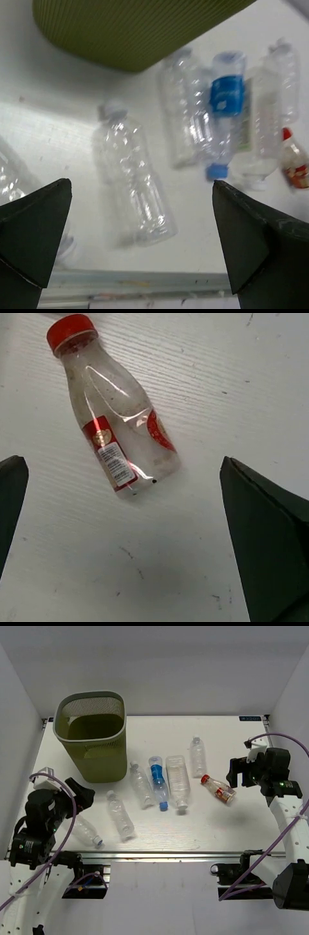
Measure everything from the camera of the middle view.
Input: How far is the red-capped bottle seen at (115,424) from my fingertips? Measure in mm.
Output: Roughly 120 mm.
